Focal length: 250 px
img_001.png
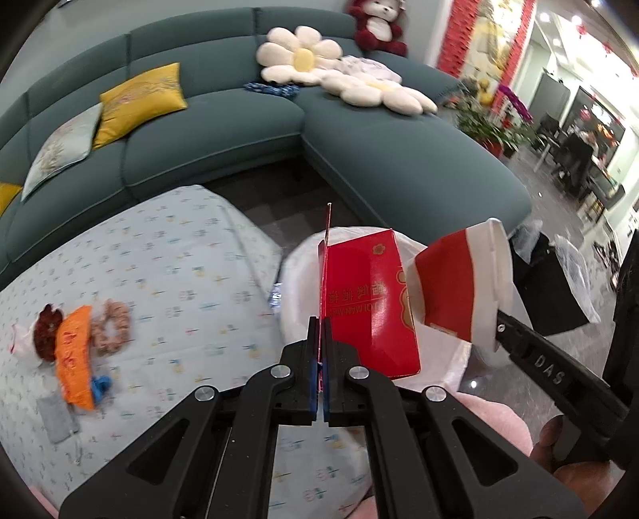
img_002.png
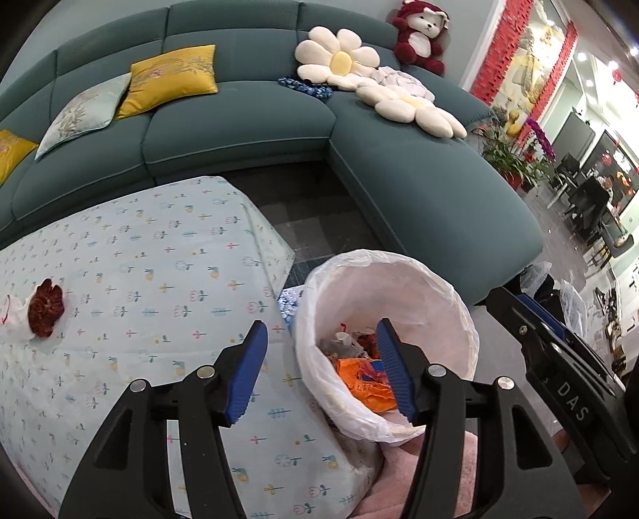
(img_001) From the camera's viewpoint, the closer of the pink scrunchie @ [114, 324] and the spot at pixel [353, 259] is the spot at pixel [353, 259].
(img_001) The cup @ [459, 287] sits 14.9 centimetres from the camera.
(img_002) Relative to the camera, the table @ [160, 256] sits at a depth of 30.0 centimetres.
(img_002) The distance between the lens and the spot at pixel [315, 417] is 22.7 centimetres.
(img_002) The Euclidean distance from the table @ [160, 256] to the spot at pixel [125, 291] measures 7.5 centimetres.
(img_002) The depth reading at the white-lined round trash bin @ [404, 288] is 38.3 centimetres.
